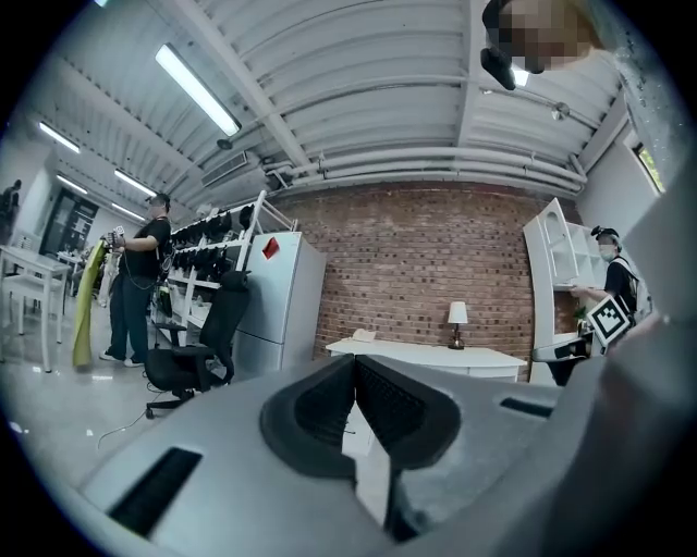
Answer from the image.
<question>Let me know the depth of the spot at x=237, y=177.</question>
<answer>190.6 cm.</answer>
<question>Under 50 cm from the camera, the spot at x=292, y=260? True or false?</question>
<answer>False.</answer>
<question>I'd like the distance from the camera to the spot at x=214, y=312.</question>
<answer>104.2 cm.</answer>
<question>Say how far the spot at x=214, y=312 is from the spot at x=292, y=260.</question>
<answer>75.6 cm.</answer>
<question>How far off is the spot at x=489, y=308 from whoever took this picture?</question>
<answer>122.6 cm.</answer>
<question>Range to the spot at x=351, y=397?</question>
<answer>9.7 cm.</answer>
